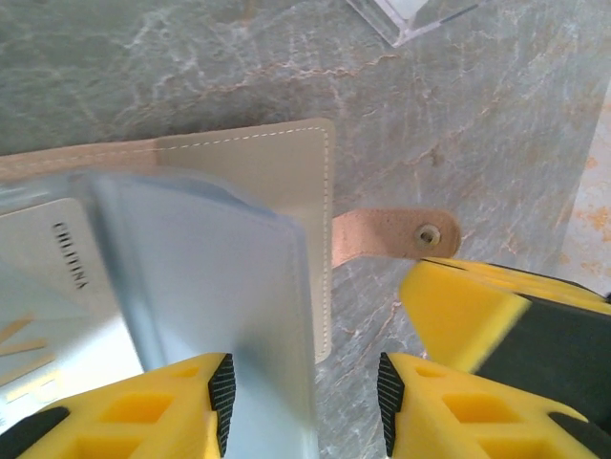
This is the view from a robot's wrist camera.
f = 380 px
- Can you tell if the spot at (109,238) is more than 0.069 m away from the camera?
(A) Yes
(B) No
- A
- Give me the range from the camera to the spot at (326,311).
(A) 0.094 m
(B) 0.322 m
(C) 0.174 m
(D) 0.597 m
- C
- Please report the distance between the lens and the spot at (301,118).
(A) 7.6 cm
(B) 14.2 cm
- B
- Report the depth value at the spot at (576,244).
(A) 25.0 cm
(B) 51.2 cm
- B
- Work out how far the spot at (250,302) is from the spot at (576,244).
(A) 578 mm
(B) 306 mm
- A
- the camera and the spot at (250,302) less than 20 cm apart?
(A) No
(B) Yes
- B
